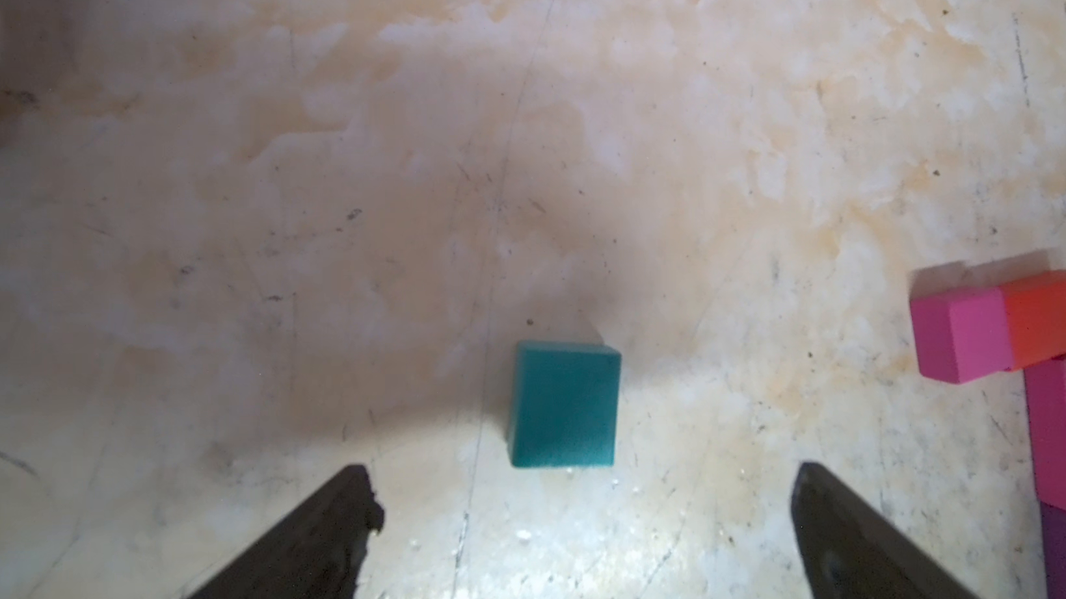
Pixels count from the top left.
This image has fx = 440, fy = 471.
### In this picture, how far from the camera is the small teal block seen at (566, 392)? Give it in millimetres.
approximately 123 millimetres

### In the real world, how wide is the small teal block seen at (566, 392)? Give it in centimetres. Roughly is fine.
approximately 3 centimetres

